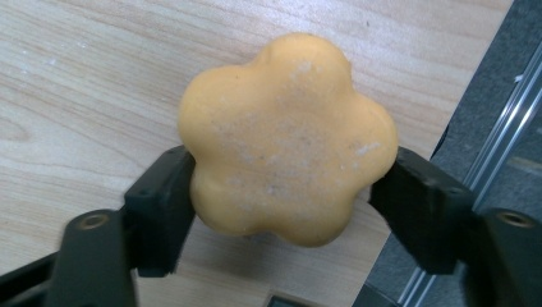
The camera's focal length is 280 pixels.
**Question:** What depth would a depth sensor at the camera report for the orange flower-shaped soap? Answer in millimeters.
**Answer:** 69

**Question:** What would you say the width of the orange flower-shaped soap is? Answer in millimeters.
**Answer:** 55

